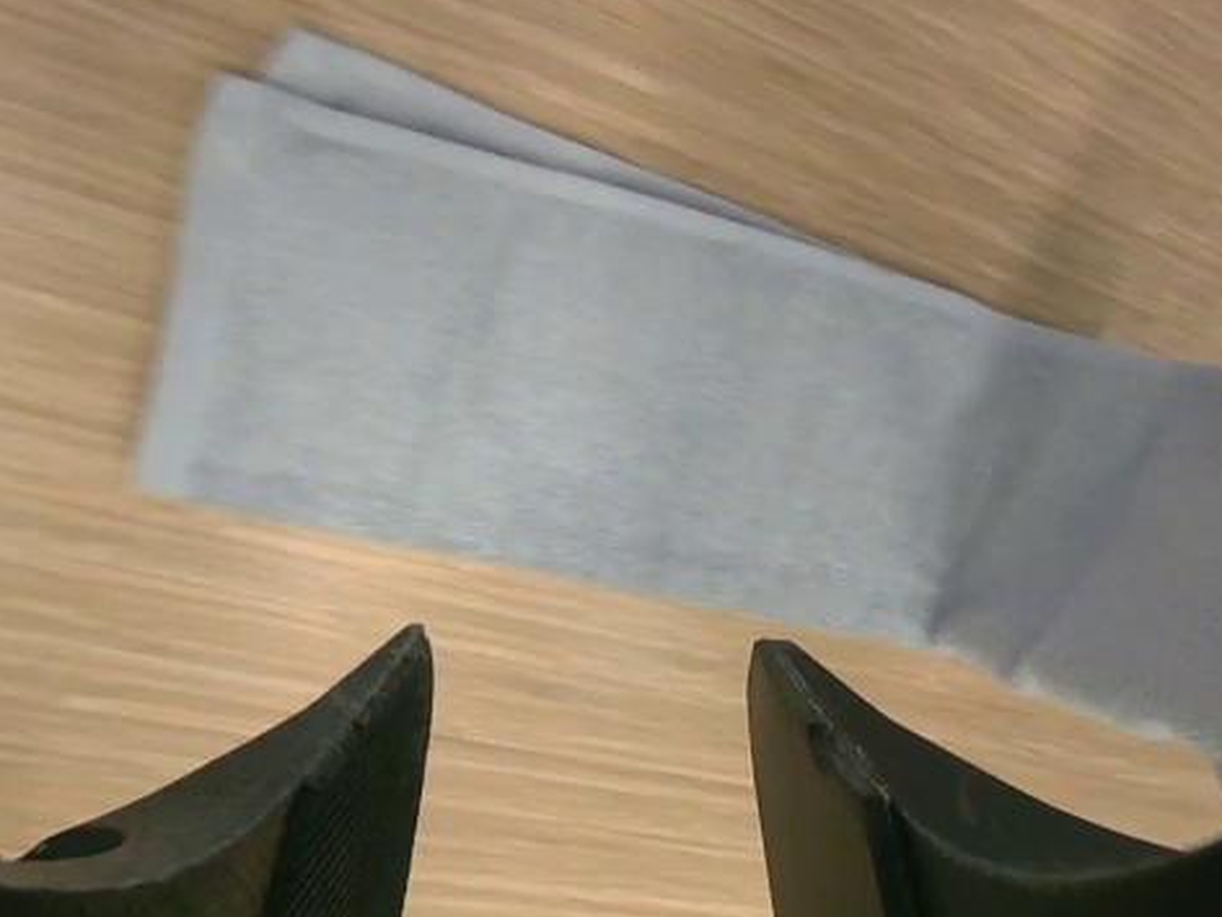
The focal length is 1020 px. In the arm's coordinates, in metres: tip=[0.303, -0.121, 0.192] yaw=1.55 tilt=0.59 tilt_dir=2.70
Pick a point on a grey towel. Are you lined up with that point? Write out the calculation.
Grey towel: pixel (467, 332)
Going straight down, the gripper lands at: (450, 404)
Error right in the image ≈ 0.006 m
Error up in the image ≈ 0.021 m
Image right, in the arm's axes = (cos(yaw), sin(yaw)) = (cos(1.55), sin(1.55)) = (0.021, 1.000)
Image up, in the arm's axes = (-sin(yaw), cos(yaw)) = (-1.000, 0.021)
Move = error right * image right + error up * image up = 0.006 * (0.021, 1.000) + 0.021 * (-1.000, 0.021) = (-0.021, 0.006) m
Target = tip + move = (0.303, -0.121) + (-0.021, 0.006) = (0.282, -0.115) m
Distance to move = sqrt((-0.021)^2 + 0.006^2) = 0.022 m
Lined up (within 0.02 m)? 0.022 >= 0.02, so no
